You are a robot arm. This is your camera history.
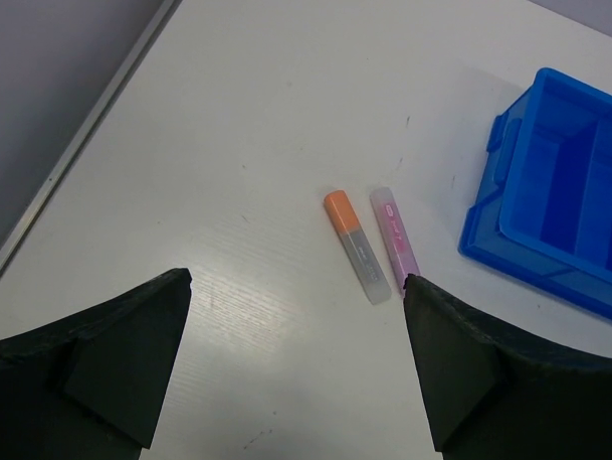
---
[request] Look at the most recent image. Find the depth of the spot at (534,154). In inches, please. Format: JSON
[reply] {"value_in": 18}
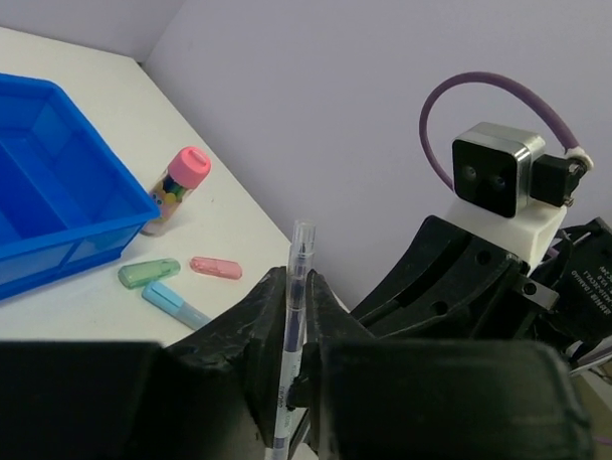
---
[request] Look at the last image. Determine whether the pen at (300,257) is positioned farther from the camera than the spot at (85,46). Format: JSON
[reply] {"value": false}
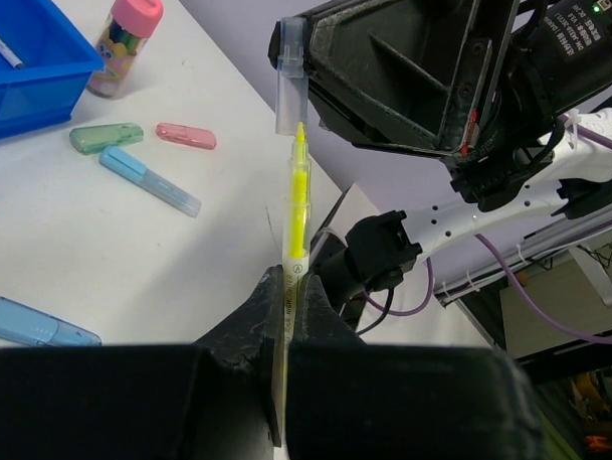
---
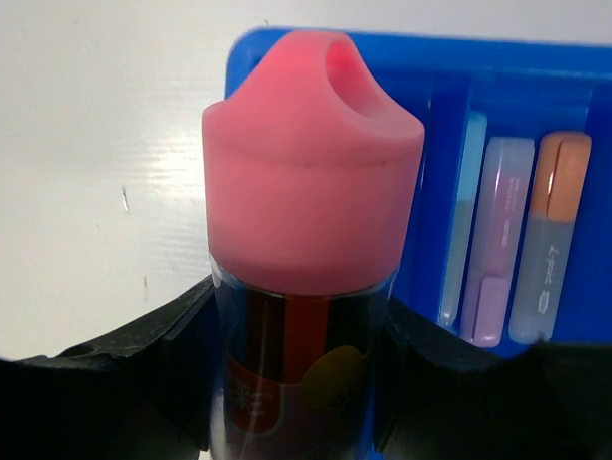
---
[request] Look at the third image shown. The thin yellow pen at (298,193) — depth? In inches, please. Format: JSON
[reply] {"value_in": 5}
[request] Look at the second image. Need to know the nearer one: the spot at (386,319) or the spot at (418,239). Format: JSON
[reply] {"value": "spot at (386,319)"}
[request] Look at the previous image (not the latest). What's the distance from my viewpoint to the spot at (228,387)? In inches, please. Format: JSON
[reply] {"value_in": 2}
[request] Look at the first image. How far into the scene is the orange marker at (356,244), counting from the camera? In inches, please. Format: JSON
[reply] {"value_in": 15}
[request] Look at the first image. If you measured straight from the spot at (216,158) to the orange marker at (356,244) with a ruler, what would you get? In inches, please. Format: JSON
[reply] {"value_in": 7}
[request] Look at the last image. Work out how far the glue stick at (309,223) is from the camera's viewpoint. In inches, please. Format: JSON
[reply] {"value_in": 3}
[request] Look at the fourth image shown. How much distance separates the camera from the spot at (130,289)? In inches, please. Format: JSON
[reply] {"value_in": 10}
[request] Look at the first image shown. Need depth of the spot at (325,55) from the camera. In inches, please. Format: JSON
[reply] {"value_in": 18}
